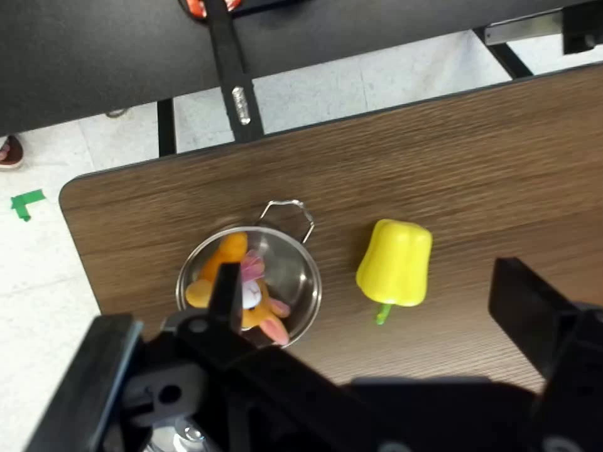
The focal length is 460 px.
the toy @ (259, 314) further than 10 cm from cam
=> yep
Depth estimate for pixel (393, 198), please. [cm]
=> 33.3
How far does pixel (352, 29) lie from the point of view of this shot (cm)?
=> 27.4
Length of the straight line joining pixel (393, 198) and the toy @ (259, 314) (cm)?
=> 12.5
What's the depth of pixel (93, 329) in this frame (cm)?
=> 11.0
which is deeper pixel (36, 308) or pixel (253, 311)
=> pixel (36, 308)
How far away from the viewer does pixel (271, 115) sit (cm)?
=> 93.2
the camera and pixel (105, 144) less than 200 cm apart?
=> yep
